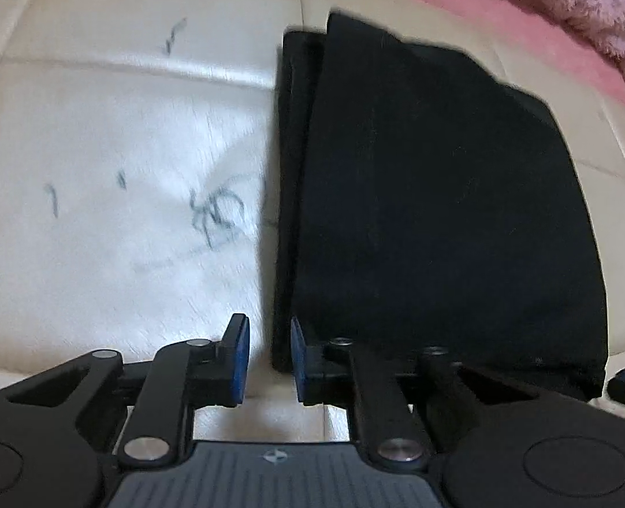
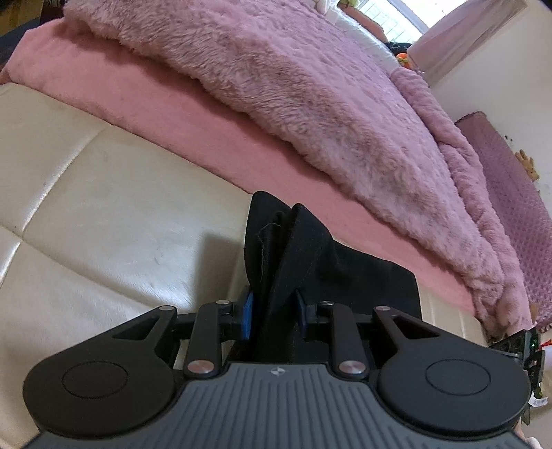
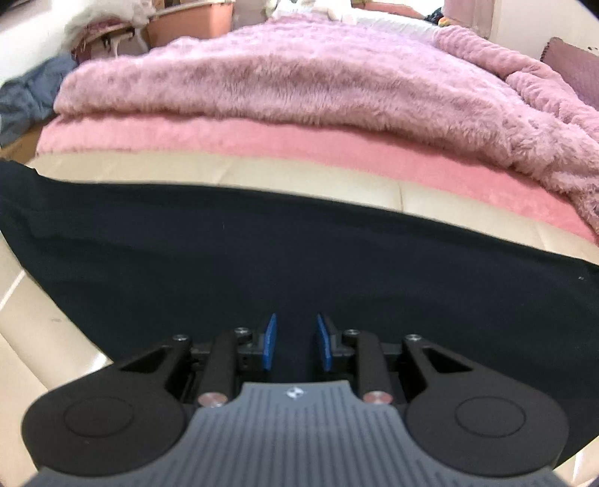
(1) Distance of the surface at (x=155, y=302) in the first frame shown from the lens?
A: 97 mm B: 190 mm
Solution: B
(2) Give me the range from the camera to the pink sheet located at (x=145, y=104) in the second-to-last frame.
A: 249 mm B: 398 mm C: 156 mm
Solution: A
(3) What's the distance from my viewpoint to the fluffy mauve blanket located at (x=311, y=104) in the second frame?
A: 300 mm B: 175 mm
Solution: A
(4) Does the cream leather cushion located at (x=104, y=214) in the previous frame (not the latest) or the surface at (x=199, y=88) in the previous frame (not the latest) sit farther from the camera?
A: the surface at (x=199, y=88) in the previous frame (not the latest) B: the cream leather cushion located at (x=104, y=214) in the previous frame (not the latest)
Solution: A
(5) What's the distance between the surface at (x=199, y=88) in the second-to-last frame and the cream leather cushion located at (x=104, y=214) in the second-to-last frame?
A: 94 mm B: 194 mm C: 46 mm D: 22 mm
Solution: B
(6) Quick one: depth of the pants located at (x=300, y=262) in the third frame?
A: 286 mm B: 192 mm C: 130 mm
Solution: B
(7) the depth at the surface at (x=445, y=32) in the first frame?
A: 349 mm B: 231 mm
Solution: A
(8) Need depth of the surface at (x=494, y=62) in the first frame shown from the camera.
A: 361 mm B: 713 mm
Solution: A
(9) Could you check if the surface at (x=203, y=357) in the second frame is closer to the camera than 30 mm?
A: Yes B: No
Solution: B
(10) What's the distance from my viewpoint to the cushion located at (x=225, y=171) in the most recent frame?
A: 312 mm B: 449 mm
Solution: A
